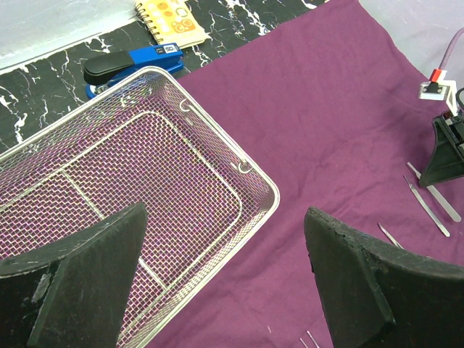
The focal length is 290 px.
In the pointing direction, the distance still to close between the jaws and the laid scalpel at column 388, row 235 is 139 mm.
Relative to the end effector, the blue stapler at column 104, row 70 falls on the left.
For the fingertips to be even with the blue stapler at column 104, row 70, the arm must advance 256 mm.
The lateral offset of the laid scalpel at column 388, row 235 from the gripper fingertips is 262 mm right.
